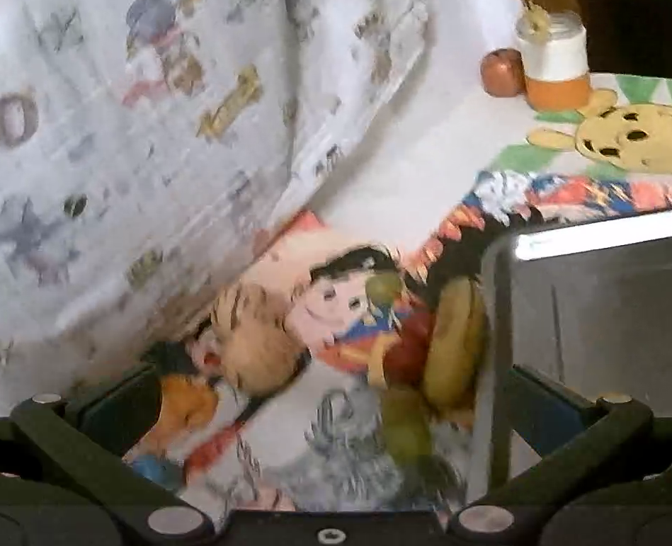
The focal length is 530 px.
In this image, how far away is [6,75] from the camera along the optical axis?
0.897ft

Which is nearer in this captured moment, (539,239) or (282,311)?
(539,239)

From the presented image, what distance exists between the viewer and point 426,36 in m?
0.584

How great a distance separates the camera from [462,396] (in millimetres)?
320

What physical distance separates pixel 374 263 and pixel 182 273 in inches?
6.44

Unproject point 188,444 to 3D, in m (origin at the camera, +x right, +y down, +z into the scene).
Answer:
(-0.105, 0.124, 0.356)

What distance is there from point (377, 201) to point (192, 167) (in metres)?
0.206

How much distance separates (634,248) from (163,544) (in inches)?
15.77

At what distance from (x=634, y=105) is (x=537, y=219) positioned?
0.782 ft

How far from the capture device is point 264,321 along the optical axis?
380 millimetres

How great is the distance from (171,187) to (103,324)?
11.7cm

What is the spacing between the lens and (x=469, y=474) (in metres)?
0.271

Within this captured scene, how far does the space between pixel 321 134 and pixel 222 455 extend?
0.300 m

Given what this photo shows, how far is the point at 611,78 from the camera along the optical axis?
57.1cm

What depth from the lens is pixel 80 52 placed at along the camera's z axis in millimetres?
303

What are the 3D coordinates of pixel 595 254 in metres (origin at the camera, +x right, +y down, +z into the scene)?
(0.200, -0.012, 0.375)

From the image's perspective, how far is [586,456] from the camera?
6.9 cm

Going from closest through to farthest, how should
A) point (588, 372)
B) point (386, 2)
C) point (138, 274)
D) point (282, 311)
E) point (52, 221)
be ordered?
1. point (588, 372)
2. point (52, 221)
3. point (138, 274)
4. point (282, 311)
5. point (386, 2)

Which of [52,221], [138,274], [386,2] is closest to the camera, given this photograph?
[52,221]

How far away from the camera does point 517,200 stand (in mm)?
463

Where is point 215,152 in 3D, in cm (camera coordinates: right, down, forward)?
(-9.5, -9.4, 40.2)

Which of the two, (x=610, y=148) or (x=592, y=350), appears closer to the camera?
(x=592, y=350)

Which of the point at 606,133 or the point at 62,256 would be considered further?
the point at 606,133
